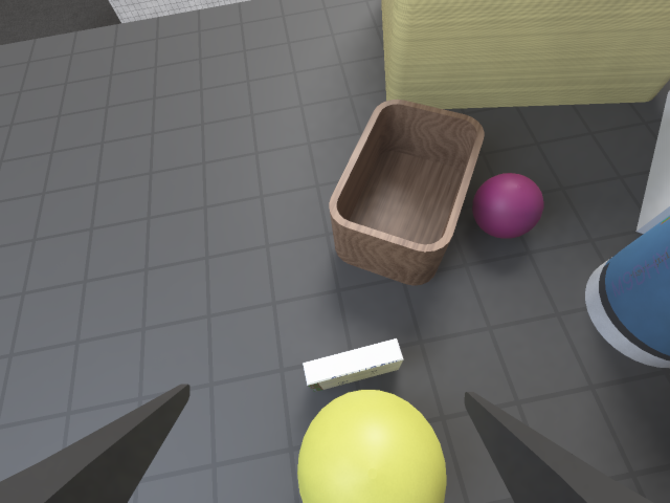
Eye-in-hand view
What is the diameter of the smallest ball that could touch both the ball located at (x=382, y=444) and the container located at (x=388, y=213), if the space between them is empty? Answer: ~2.8 inches
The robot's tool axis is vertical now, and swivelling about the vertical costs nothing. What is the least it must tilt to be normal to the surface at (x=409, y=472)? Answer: ~24 deg
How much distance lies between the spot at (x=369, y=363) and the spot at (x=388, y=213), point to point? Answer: ~4.4 inches
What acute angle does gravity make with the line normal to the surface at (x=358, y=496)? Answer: ~16 deg
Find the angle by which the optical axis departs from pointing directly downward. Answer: ~26 deg
